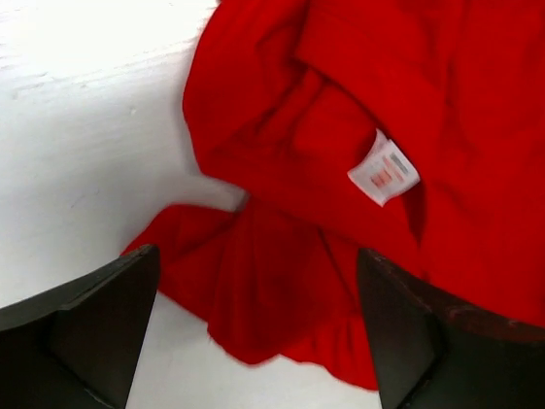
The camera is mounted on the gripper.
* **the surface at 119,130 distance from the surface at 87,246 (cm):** 6.3
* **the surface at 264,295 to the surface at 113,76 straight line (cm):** 12.9
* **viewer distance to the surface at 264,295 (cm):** 20.0
